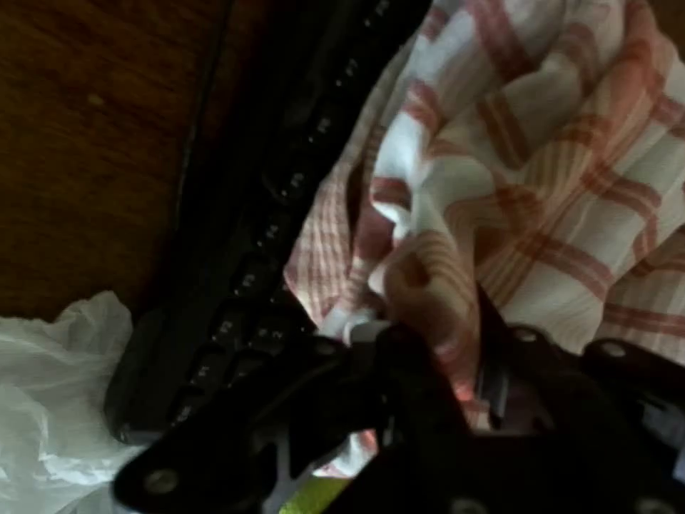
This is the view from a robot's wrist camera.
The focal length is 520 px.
Pixel column 506, row 318 lies at a distance from the cloth seen at column 536, row 178 of about 1.8 in.
Of the cloth seen at column 536, row 178 and pixel column 534, row 338, the camera is closer to pixel column 534, row 338.
Looking through the camera, pixel column 419, row 78 is about 5.8 in away.
The depth at pixel column 661, row 285 is 8.9 in.
The straight-line distance between pixel column 437, row 253 and pixel column 661, row 285 is 5.9 in.
As far as I can tell, pixel column 228, row 36 is 6.3 in from the camera.
Measured from the camera, pixel column 46, row 217 is 6.4 in away.
The estimated depth of pixel column 506, row 318 from the camera is 6.5 in.
